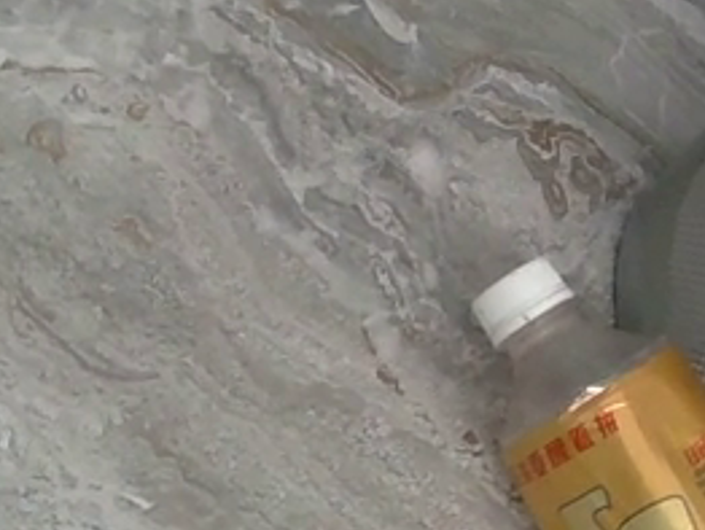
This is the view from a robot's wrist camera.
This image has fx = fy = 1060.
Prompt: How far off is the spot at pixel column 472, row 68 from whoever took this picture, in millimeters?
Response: Approximately 438 mm.

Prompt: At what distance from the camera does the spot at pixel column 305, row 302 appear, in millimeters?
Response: Approximately 358 mm.

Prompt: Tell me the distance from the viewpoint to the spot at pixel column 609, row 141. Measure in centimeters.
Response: Approximately 44.9 cm.

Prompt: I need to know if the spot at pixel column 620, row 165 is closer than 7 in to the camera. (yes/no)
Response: No.

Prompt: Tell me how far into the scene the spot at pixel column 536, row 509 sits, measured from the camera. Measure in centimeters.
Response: Approximately 33.5 cm.

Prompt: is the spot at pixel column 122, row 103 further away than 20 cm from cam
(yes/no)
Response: Yes.

